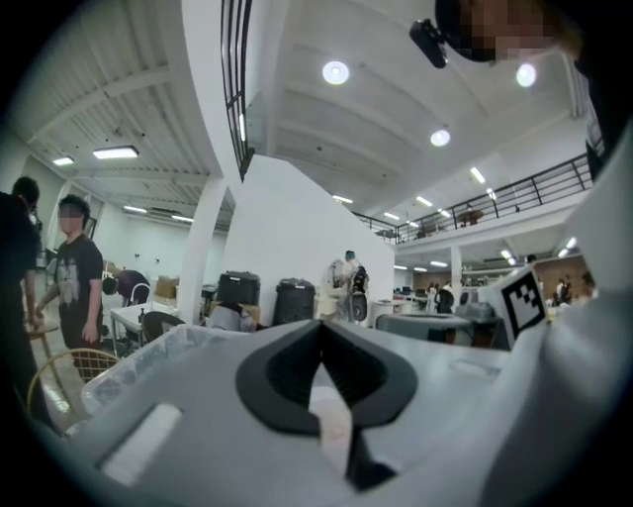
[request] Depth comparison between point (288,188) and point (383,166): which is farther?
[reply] That would be point (383,166).
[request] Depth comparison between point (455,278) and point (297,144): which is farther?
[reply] That would be point (297,144).
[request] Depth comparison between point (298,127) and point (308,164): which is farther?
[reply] That would be point (308,164).
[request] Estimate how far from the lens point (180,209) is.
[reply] It's about 11.8 ft away.
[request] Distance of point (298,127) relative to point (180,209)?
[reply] ~16.2 ft
